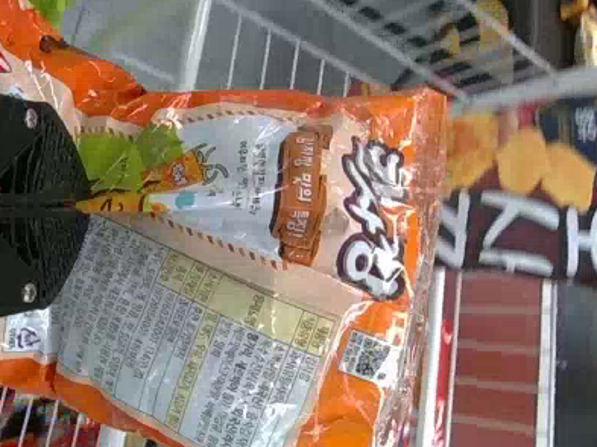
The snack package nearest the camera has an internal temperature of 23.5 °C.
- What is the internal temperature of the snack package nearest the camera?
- 23.5 °C
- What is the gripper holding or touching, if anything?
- An orange snack bag
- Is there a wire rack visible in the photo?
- Yes, a white wire rack is visible.
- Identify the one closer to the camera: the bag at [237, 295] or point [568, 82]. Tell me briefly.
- Closer: the bag at [237, 295]
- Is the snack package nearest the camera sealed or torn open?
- The package appears to be sealed.
